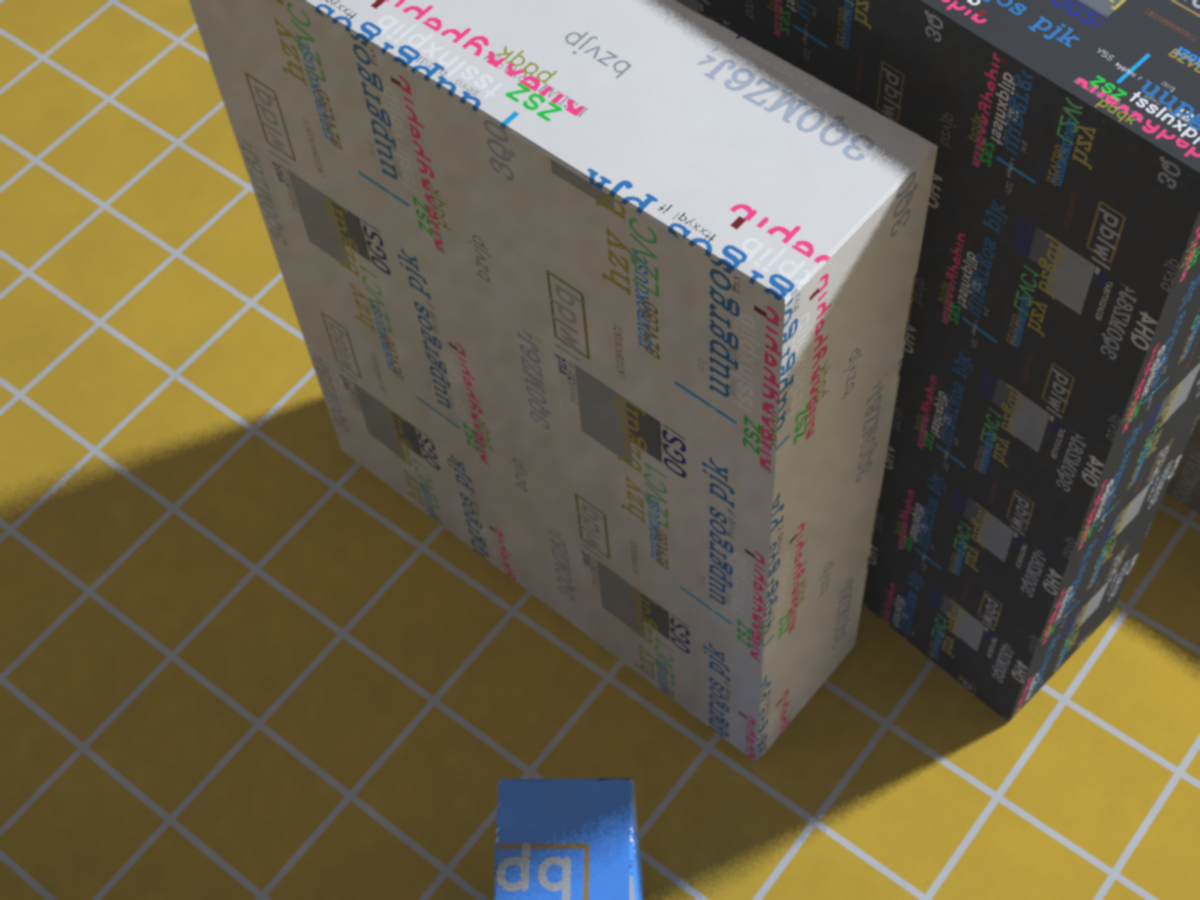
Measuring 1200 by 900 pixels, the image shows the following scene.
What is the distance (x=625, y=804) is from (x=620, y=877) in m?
0.02

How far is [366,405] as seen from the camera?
0.60 m

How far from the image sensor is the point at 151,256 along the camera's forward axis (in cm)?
70.8

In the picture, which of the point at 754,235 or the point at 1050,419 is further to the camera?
the point at 1050,419

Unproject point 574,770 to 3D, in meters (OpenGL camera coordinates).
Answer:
(-0.009, -0.107, -0.582)

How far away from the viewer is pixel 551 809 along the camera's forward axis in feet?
1.58

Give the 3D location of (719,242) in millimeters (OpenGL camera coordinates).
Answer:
(25, 44, -371)

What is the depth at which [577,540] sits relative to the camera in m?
0.55

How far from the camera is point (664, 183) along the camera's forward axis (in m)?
0.38

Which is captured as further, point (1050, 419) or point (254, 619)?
point (254, 619)

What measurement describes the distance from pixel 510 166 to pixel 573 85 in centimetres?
2.4

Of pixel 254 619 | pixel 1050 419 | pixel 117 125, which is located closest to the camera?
pixel 1050 419

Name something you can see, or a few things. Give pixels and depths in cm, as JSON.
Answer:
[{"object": "box", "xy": [599, 308], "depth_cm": 42.2}]

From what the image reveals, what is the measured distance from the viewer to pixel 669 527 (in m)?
0.49

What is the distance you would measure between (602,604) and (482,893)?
0.330 ft

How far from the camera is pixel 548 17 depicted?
1.341ft

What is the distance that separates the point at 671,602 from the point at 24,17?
450 mm

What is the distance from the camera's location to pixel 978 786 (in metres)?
0.57
